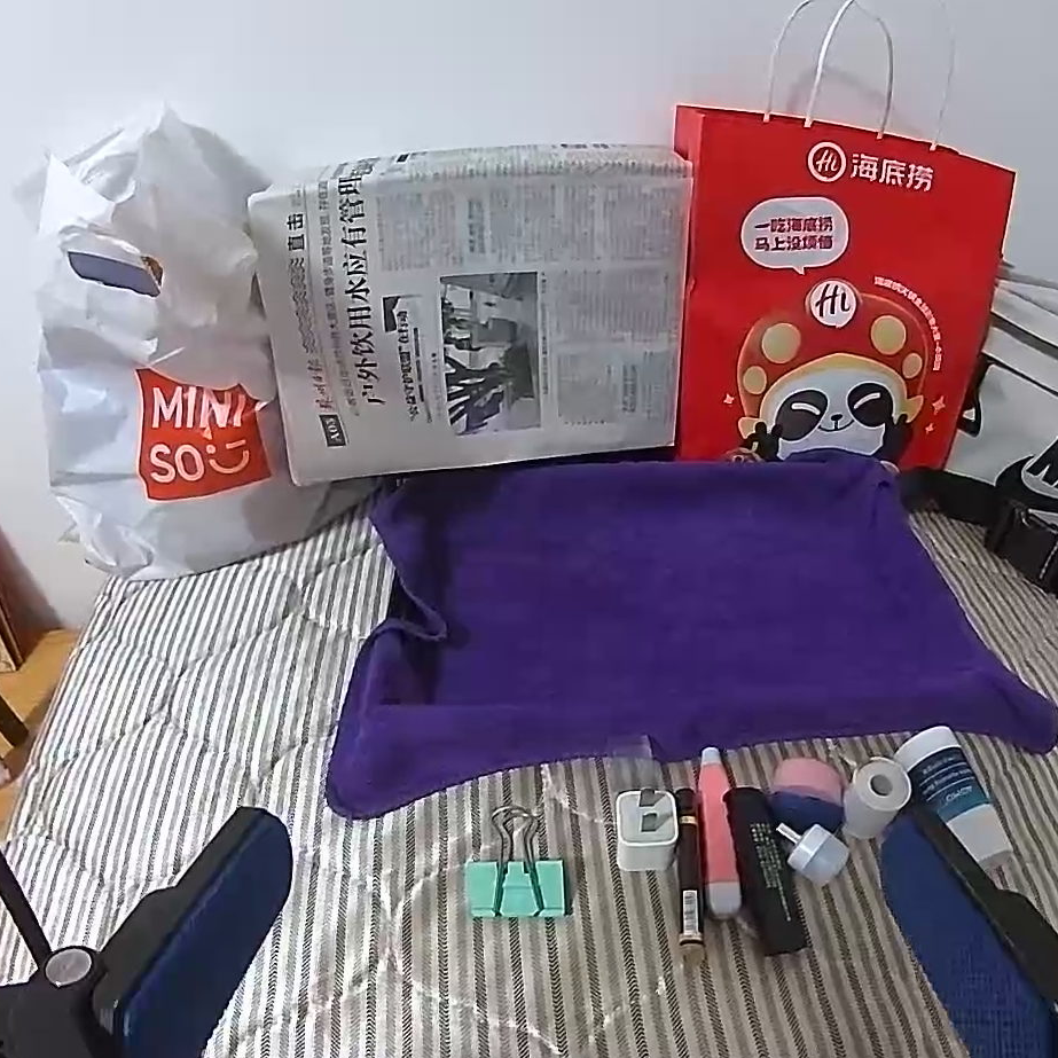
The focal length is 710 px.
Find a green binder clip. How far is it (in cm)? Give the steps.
Location: (519, 885)
Opposite edges: (471, 861), (562, 861)
Size in the image = 562 - 471 = 91 px
Real size ~ 3.9 cm
Distance = focal length * real size / size in the image = 710 * 3.9 / 91 = 30.4 cm
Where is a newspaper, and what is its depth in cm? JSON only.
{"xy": [475, 305], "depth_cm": 40.2}
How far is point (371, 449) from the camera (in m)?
0.379
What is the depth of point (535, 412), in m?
0.444
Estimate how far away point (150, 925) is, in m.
0.071
